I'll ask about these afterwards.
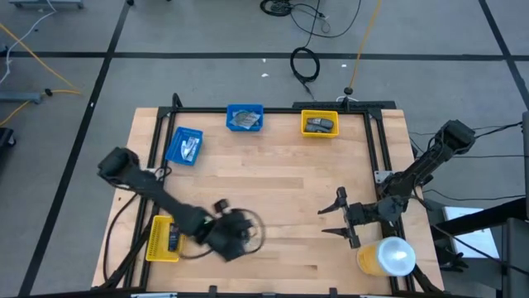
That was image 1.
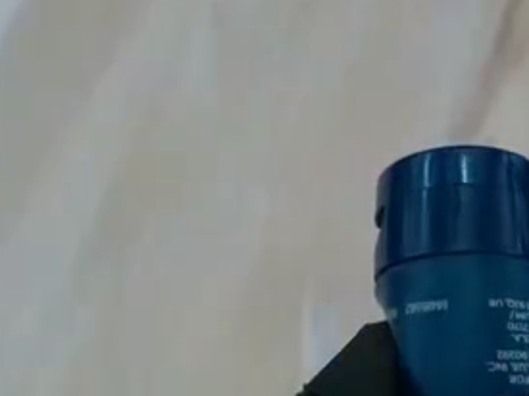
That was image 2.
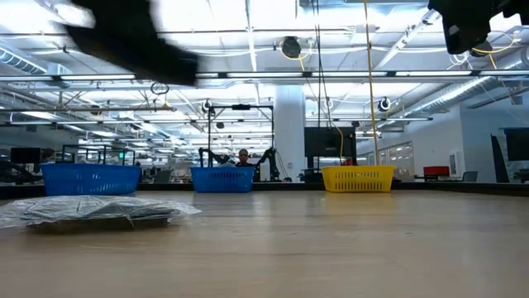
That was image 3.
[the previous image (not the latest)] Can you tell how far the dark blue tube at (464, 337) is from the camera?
79 mm.
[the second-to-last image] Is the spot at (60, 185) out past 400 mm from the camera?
No.
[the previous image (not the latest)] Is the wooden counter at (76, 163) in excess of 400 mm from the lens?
No.
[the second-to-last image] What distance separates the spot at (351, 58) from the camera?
249 mm.
